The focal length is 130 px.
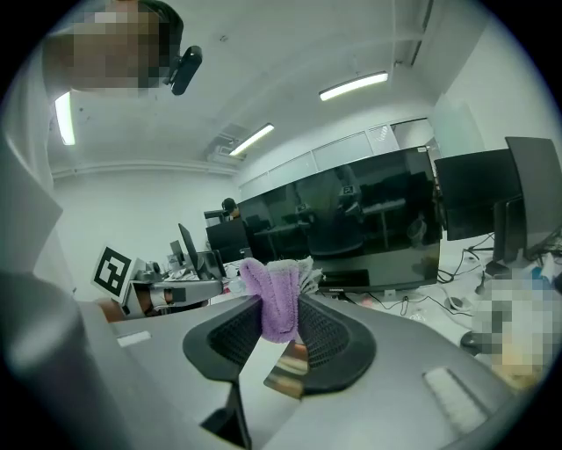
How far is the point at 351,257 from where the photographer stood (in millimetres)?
345

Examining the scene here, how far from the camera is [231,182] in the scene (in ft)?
13.26

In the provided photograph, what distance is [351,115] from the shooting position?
2053 millimetres

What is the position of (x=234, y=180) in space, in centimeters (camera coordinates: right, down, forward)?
(-148.5, -151.8, 404.3)

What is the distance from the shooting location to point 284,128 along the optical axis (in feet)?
9.29

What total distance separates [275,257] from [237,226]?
800 mm

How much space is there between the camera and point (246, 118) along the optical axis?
8.239 ft

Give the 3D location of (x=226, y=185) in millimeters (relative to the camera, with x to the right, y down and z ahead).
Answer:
(-1695, -1291, 3852)

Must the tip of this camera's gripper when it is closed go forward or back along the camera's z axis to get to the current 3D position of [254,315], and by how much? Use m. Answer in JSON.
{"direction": "back", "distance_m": 0.018}

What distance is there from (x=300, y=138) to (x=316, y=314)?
3425mm

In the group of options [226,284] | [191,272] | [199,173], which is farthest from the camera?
[199,173]

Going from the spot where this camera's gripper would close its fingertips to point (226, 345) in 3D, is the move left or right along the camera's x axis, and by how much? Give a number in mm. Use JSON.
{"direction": "left", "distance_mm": 24}

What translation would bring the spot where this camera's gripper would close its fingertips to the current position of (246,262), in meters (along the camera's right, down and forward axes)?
(-0.023, -0.023, 0.005)

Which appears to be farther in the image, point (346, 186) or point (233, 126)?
point (233, 126)

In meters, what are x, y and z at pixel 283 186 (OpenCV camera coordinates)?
(0.007, -0.126, 0.399)

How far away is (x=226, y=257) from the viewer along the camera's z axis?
1.14 m

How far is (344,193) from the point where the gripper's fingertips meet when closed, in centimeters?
30.8

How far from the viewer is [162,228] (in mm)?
2292

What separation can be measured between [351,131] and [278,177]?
1963mm

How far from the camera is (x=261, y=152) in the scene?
333.7 cm

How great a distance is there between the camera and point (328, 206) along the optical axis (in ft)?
1.14

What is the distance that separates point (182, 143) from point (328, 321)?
12.968 feet

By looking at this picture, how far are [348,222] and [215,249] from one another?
113.4 cm

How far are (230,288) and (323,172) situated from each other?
0.52 metres

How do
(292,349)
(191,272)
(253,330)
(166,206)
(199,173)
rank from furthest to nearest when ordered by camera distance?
1. (199,173)
2. (166,206)
3. (191,272)
4. (292,349)
5. (253,330)

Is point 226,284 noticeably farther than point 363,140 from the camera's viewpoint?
No

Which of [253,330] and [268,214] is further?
[268,214]
